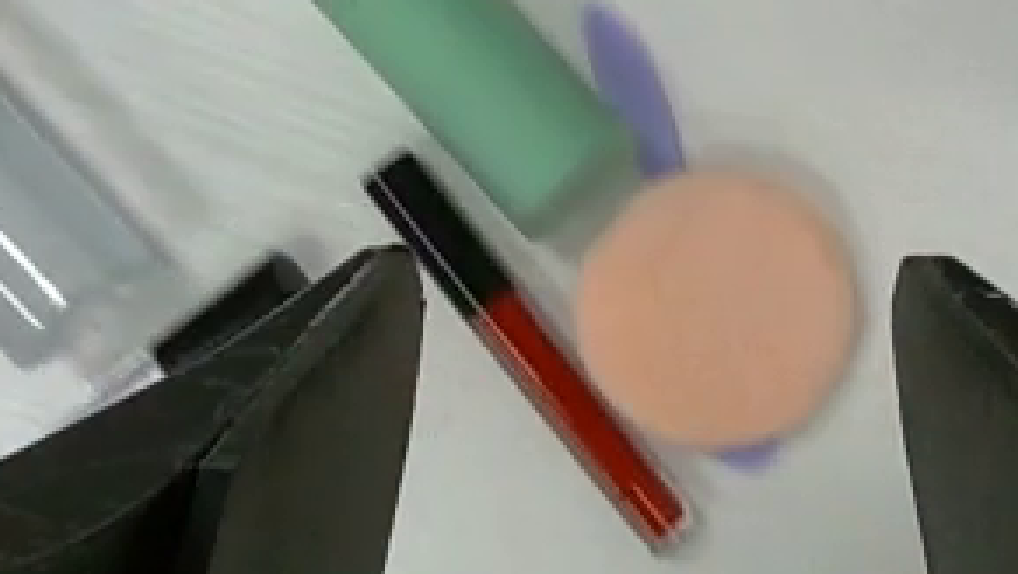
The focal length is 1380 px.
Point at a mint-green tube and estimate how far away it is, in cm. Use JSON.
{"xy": [446, 40], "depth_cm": 27.8}
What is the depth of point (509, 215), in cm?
28.4
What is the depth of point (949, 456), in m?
0.12
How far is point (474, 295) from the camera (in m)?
0.29
